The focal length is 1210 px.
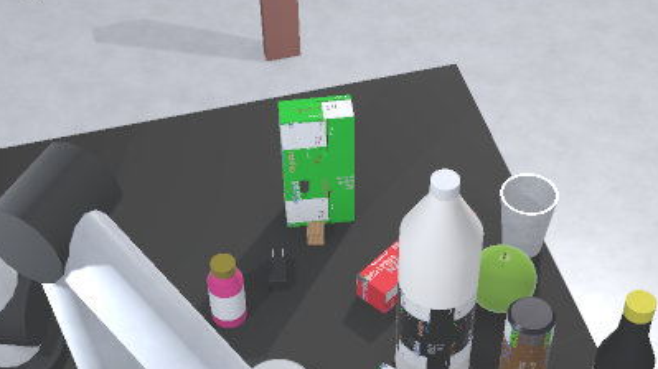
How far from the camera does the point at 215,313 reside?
1.48m

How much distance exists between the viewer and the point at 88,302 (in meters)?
0.85

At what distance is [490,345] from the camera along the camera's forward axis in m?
1.46

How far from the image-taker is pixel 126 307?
836mm

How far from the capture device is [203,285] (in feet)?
5.04

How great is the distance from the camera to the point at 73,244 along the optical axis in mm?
844

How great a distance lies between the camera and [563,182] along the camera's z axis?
264.8cm

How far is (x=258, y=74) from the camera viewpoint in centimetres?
291.9

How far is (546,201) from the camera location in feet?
5.03
